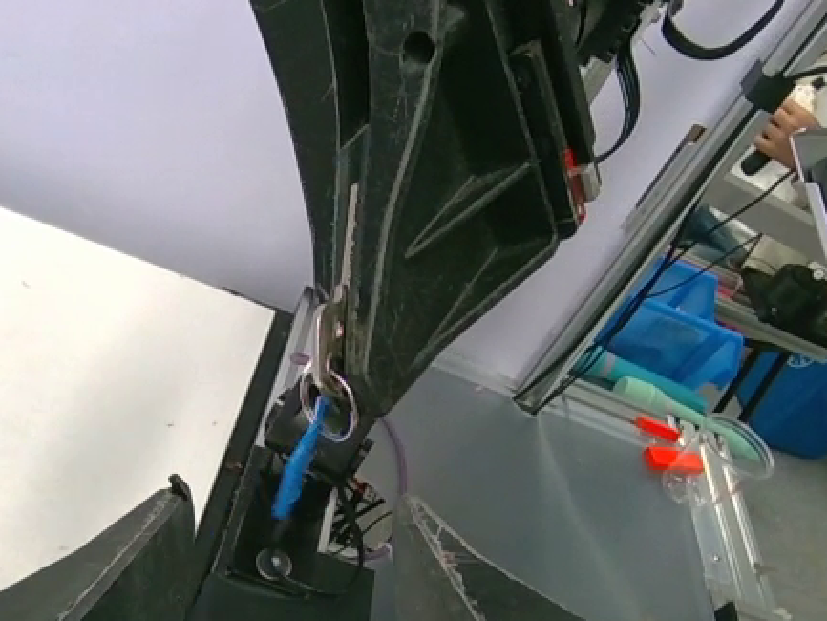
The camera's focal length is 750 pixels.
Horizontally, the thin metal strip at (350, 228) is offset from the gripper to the right.
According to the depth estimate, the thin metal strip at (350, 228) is 7 inches from the camera.
